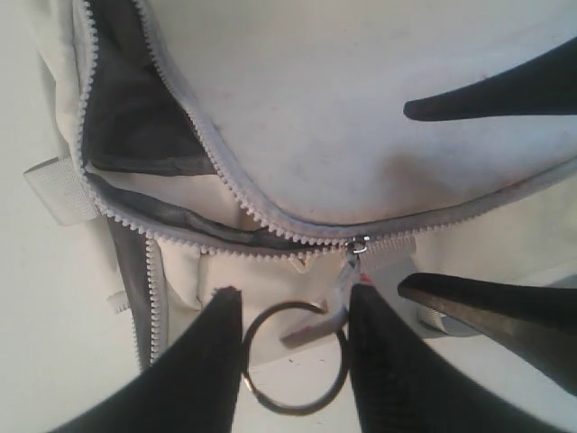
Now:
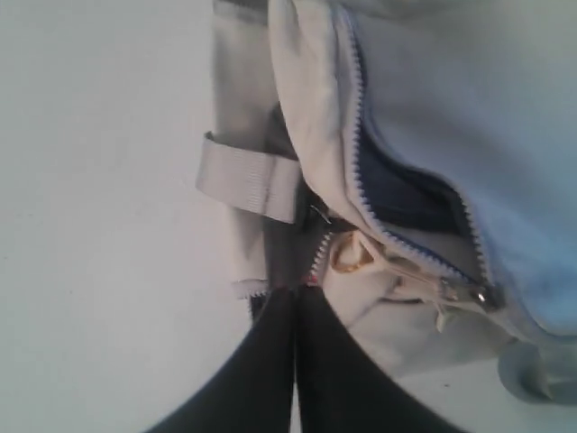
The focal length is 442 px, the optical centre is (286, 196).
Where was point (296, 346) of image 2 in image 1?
on the gripper
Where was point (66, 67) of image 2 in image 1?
out of view
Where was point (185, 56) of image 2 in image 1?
[26, 86]
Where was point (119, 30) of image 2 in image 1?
out of view
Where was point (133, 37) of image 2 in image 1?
out of view
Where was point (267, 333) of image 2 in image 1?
on the gripper
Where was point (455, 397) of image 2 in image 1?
hidden
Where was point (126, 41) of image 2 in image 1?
out of view
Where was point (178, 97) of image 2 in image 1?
[29, 131]
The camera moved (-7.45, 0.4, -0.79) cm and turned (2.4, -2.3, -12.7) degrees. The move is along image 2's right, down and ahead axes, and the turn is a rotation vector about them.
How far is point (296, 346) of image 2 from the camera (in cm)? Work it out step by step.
Same point in image 1: it moves with the camera, so can't triangulate
Depth ≈ 9.7 cm
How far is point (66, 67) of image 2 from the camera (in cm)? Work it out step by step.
Same point in image 1: out of view, so can't triangulate
Depth ≈ 33.3 cm
